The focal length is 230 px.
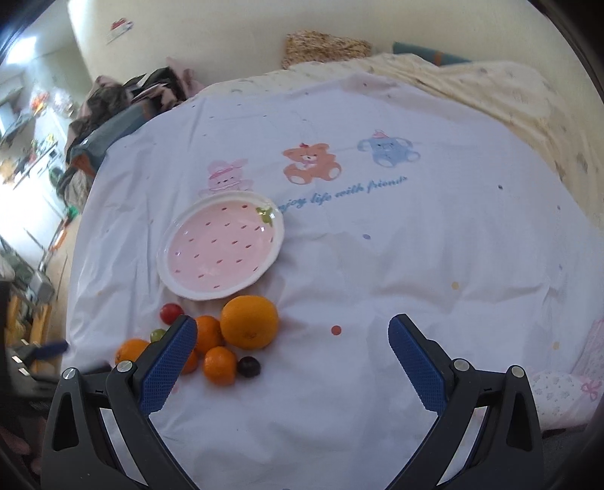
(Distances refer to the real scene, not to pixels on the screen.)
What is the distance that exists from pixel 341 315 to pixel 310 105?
0.61m

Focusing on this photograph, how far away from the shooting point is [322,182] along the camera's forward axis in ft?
1.24

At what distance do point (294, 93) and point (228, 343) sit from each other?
810mm

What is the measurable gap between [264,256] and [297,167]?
201 millimetres

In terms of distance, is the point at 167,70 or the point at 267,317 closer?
the point at 267,317

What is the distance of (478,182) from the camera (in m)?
0.31

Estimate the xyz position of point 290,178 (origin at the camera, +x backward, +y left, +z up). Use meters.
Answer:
(-0.397, 0.004, 0.127)

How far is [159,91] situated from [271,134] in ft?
2.20

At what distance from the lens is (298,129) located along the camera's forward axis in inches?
19.90

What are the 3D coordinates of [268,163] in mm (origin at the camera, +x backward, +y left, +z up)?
(-438, 48, 174)

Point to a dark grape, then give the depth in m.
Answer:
(248, 366), 0.212 m

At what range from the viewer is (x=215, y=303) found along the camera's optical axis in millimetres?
281

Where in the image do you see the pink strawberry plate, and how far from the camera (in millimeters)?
(223, 245), 343 millimeters

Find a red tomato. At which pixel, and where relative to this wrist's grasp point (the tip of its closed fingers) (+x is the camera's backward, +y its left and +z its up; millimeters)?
[171, 312], offset (-128, 154, -41)

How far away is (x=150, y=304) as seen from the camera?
0.916ft

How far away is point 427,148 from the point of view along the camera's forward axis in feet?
1.29

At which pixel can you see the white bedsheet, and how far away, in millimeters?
(378, 264), 266 millimeters

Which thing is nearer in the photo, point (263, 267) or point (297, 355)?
point (297, 355)

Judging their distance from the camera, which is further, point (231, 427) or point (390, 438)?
point (231, 427)

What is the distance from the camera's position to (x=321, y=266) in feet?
0.93

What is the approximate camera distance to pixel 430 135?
422 mm
